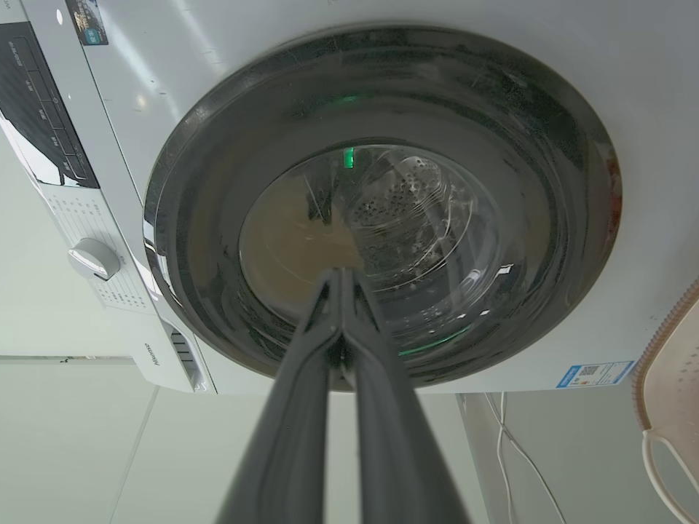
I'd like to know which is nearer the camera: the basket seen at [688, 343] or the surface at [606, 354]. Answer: basket seen at [688, 343]
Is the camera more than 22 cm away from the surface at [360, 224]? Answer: yes
